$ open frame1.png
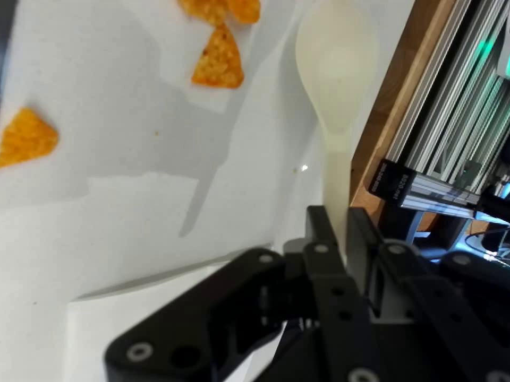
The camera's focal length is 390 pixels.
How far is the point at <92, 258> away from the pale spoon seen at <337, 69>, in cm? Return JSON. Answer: {"value_cm": 13.1}
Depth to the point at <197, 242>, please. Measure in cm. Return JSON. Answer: {"value_cm": 19.4}
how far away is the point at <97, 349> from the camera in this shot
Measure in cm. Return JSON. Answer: {"value_cm": 17.7}
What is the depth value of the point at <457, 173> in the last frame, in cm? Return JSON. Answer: {"value_cm": 44.9}
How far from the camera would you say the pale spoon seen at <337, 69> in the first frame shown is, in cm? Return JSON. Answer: {"value_cm": 17.3}
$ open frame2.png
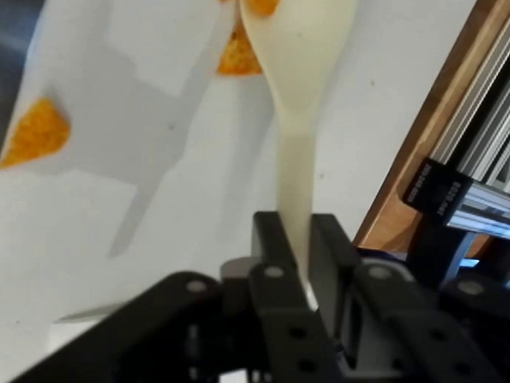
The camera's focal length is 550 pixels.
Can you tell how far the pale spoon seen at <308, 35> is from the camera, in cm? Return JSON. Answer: {"value_cm": 17.7}
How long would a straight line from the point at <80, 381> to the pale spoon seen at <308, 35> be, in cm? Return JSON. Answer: {"value_cm": 12.9}
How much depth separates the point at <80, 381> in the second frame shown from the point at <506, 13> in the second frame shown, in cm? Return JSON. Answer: {"value_cm": 30.1}
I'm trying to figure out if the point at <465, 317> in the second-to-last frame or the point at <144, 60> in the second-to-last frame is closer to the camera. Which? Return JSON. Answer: {"value": "point at <465, 317> in the second-to-last frame"}
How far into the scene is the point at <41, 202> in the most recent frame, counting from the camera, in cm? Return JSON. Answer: {"value_cm": 15.2}
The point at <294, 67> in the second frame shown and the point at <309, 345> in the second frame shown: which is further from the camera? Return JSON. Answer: {"value": "point at <294, 67> in the second frame shown"}
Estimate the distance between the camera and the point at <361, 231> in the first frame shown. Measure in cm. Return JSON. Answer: {"value_cm": 14.5}
